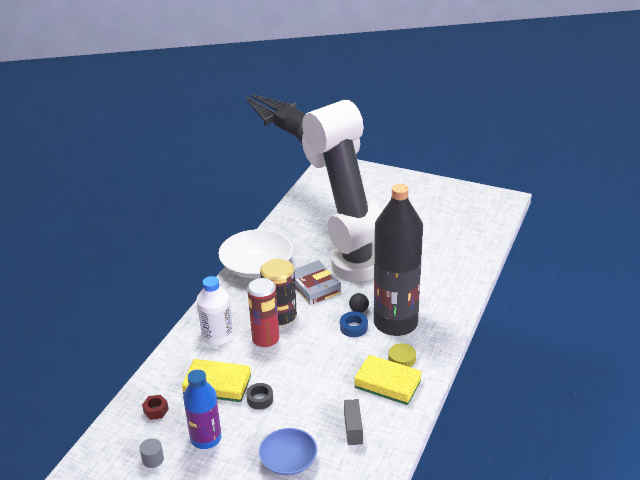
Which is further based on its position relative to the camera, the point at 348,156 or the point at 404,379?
the point at 348,156

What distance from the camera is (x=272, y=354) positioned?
1.656 meters

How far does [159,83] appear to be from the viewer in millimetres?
4253

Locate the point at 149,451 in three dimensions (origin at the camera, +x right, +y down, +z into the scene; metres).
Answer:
(-0.280, 0.347, 1.430)

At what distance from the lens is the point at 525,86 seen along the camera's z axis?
4.122 meters

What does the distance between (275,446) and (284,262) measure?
37.6cm

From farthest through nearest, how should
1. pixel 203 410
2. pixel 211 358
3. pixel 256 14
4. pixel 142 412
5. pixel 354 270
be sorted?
pixel 256 14
pixel 354 270
pixel 211 358
pixel 142 412
pixel 203 410

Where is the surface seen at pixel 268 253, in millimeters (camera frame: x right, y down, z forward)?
(-113, 30, 1905)

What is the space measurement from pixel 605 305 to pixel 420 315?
4.312ft

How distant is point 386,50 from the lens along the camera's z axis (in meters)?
4.498

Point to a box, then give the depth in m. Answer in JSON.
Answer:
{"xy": [316, 282], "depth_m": 1.784}

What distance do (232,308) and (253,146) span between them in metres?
2.036

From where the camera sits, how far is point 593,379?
256.2 cm

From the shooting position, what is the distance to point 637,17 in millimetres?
4764

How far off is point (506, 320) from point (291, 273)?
4.294ft

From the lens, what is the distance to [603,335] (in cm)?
271.4

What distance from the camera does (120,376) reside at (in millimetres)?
2624

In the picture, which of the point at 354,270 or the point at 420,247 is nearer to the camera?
the point at 420,247

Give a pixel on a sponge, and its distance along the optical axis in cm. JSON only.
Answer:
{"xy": [387, 379], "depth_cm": 155.6}
